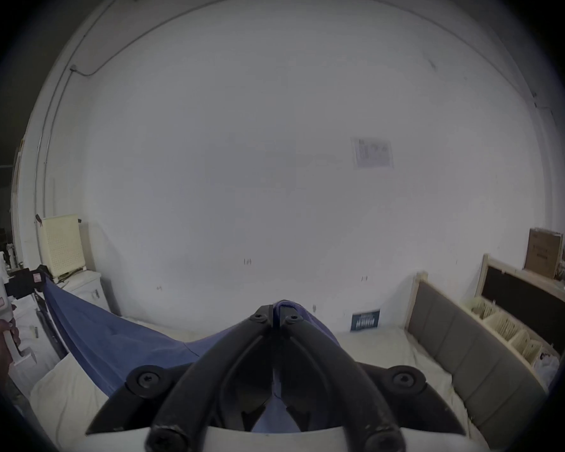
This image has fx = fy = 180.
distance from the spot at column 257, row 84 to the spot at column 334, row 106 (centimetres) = 42.9
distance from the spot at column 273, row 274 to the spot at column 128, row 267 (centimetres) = 106.8
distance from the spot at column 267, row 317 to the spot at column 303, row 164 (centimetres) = 81.7
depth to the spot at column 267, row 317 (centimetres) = 9.2
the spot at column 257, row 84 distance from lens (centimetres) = 77.7
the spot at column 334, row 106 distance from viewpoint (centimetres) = 77.5
